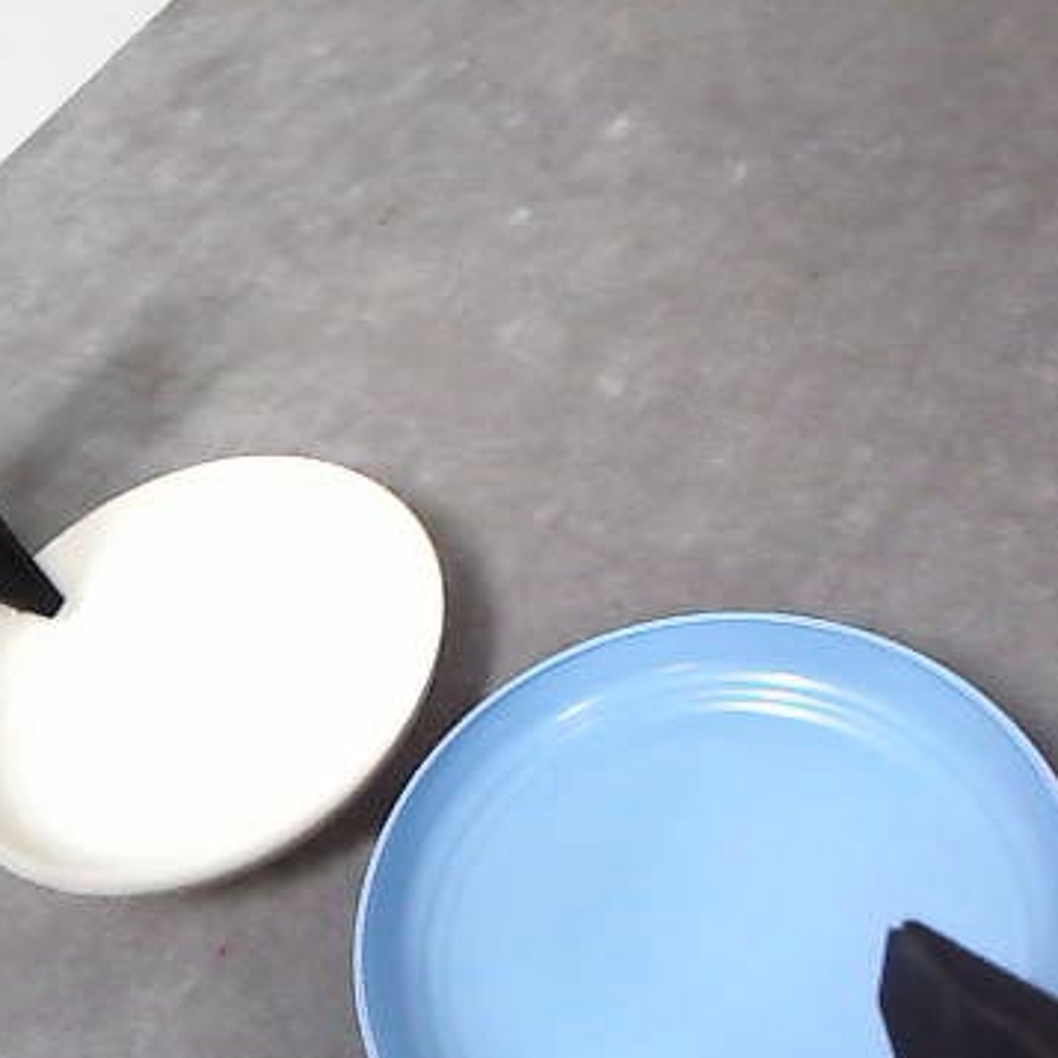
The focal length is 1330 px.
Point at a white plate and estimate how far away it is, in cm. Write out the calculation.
Location: (146, 739)
Opposite edges: (4, 864), (382, 487)
Apparent span = sqrt((382 - 4)^2 + (864 - 487)^2) = 534 px
True span: about 19.1 cm
Distance from the camera = focal length * true span / apparent span = 1330 * 19.1 / 534 = 47.6 cm
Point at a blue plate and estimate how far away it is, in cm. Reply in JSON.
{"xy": [647, 872], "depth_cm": 39.4}
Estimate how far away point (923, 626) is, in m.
0.420
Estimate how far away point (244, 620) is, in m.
0.513
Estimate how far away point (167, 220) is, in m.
0.740
